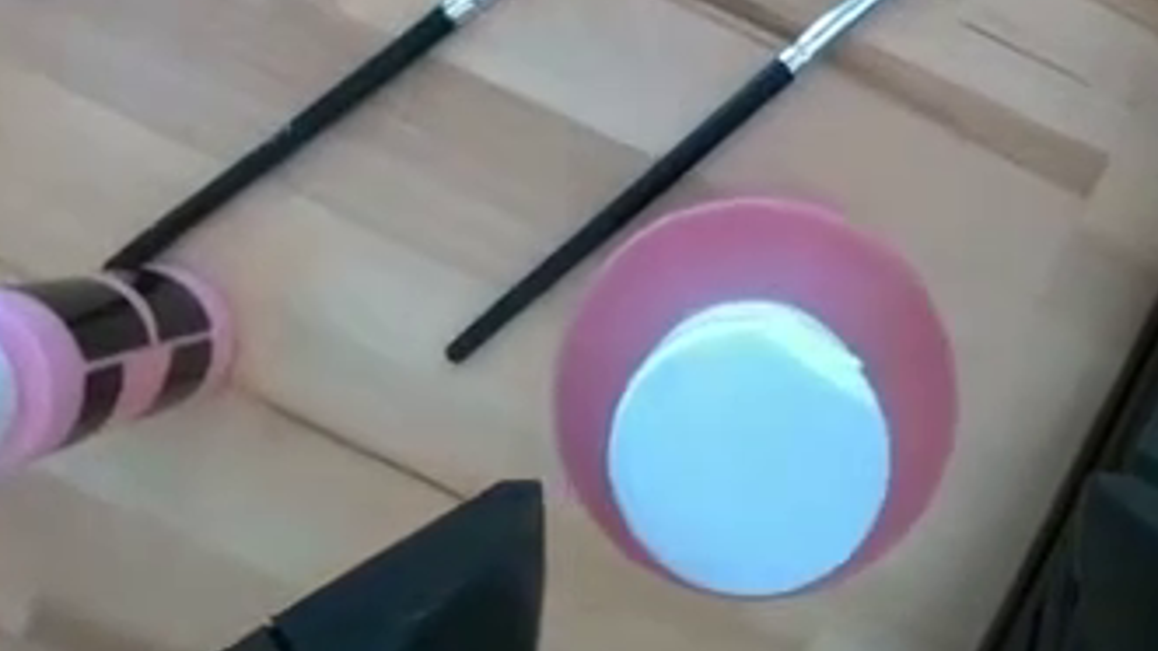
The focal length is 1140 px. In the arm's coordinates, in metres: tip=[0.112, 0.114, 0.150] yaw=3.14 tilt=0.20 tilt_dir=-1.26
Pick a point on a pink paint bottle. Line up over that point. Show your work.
Pink paint bottle: at (746, 435)
Where the gripper would land: (840, 533)
Gap right in the picture ≈ -0.009 m
Gap up in the picture ≈ 0.010 m
Picture right, in the arm's axes = (cos(yaw), sin(yaw)) = (cos(3.14), sin(3.14)) = (-1.000, 0.002)
Picture up, in the arm's axes = (-sin(yaw), cos(yaw)) = (-0.002, -1.000)
Move = gap right × picture right + gap up × picture up = -0.009 × (-1.000, 0.002) + 0.010 × (-0.002, -1.000) = (0.009, -0.010) m
Goal = tip + move = (0.112, 0.114) + (0.009, -0.010) = (0.121, 0.104) m
Distance to move = √(0.009² + (-0.010)²) = 0.013 m
Lined up before moving (within 0.02 m)? 0.013 < 0.02, so yes
